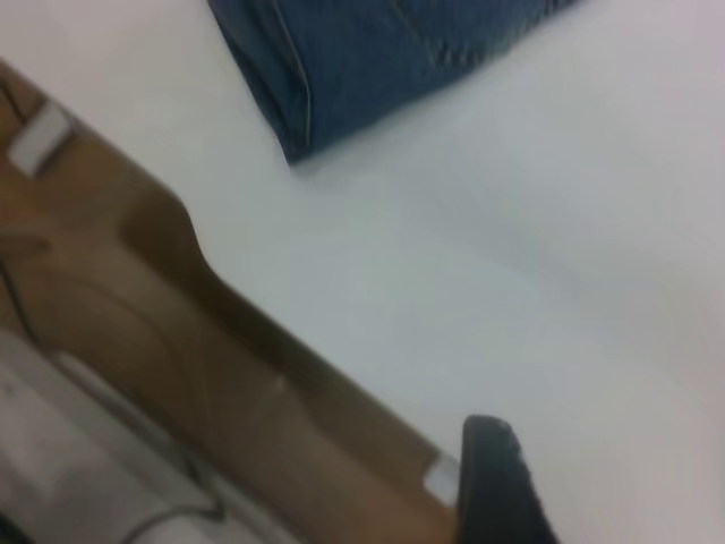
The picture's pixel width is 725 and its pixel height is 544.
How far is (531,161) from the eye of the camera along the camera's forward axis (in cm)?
42.7

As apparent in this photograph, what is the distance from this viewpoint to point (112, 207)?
3.999ft

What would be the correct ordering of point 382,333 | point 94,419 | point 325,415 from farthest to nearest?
point 325,415 > point 94,419 > point 382,333

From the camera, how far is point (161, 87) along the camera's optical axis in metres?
0.437

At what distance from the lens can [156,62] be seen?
440 millimetres

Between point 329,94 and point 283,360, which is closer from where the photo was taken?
point 329,94

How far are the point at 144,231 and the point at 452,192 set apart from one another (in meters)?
0.897

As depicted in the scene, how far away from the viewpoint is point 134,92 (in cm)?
43.6

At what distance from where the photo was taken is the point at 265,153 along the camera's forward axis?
0.428 metres

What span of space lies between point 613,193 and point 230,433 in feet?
2.813

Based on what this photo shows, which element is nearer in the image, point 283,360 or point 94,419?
point 94,419

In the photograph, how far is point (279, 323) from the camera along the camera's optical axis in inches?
15.95

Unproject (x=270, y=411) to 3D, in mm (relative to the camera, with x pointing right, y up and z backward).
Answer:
(-143, -222, -1144)

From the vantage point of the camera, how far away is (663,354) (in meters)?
0.401

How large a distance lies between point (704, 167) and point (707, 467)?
17.9cm

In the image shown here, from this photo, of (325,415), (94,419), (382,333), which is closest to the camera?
(382,333)

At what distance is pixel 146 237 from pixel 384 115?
87.2 centimetres

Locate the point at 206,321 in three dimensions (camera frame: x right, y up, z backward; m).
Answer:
(-0.255, -0.073, -1.177)

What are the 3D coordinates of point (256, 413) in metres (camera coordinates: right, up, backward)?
(-0.165, -0.223, -1.143)

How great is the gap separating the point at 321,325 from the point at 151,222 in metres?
0.886

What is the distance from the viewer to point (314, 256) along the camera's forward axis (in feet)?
1.358

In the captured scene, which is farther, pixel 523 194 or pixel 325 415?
pixel 325 415

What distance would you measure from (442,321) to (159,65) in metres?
0.240
